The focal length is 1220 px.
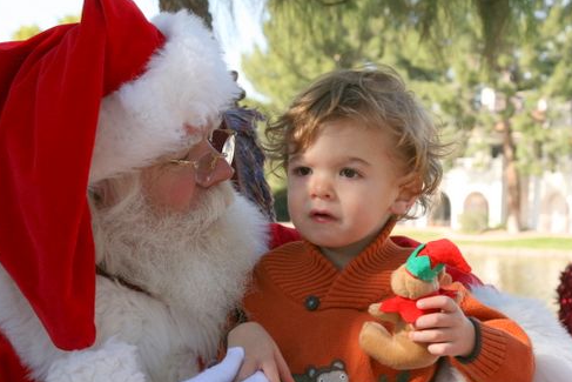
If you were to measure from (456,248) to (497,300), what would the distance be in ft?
0.51

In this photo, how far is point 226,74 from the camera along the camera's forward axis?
6.51 ft

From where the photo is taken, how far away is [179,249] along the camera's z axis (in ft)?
6.32

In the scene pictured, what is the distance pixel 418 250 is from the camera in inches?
73.1

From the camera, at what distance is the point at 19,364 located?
5.97 feet

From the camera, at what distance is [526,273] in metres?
23.8

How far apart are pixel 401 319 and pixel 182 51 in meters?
0.53

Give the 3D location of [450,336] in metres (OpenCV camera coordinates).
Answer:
(0.24, 0.21, 1.79)

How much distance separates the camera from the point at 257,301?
2026 mm

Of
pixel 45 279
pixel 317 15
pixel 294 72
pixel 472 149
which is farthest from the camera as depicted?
pixel 472 149

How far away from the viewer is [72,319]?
1.72 metres

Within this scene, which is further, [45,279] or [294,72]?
[294,72]

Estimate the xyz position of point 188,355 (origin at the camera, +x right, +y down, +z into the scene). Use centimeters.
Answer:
(-15, 26, 193)

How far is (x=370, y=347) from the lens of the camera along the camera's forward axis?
184cm

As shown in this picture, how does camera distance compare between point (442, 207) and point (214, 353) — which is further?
point (442, 207)

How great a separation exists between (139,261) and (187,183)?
0.47 ft

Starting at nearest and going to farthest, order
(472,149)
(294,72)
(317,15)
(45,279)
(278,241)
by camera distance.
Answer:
(45,279) < (278,241) < (317,15) < (294,72) < (472,149)

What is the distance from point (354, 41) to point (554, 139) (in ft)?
100

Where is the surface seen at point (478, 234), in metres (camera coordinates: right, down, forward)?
(5.70, 1.29, 36.13)

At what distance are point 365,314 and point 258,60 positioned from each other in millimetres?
30254

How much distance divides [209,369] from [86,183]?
0.33 metres

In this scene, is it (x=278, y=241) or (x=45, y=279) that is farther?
(x=278, y=241)

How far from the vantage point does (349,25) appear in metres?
5.32
